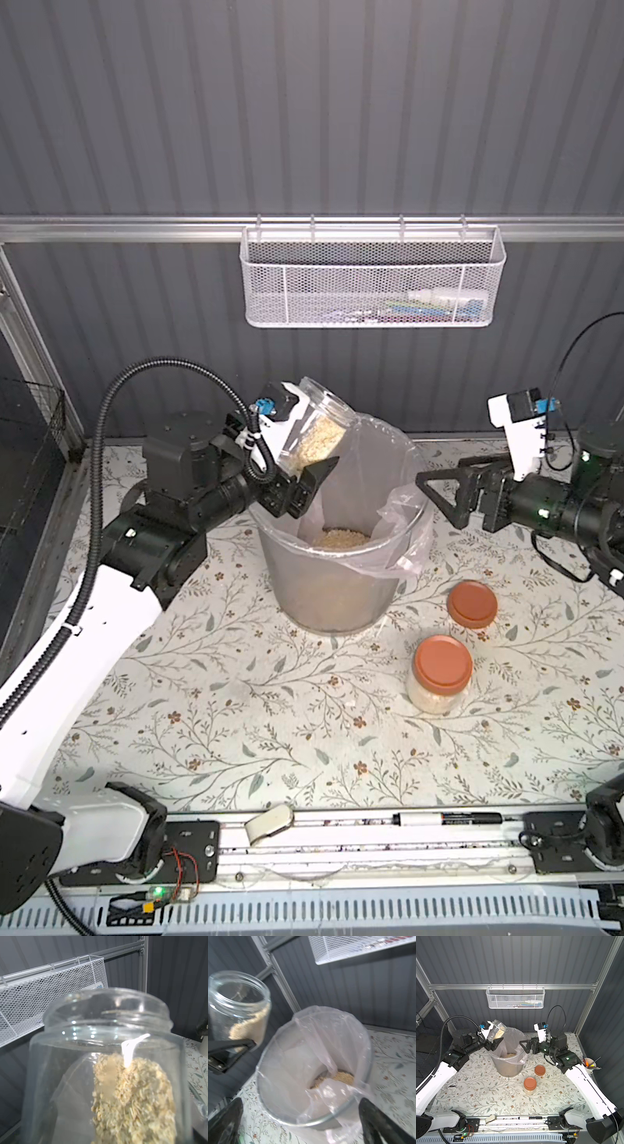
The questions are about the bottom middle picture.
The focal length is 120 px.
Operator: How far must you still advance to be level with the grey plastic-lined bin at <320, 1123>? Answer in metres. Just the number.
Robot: 0.034
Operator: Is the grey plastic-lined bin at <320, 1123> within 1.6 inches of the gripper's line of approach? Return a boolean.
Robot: False
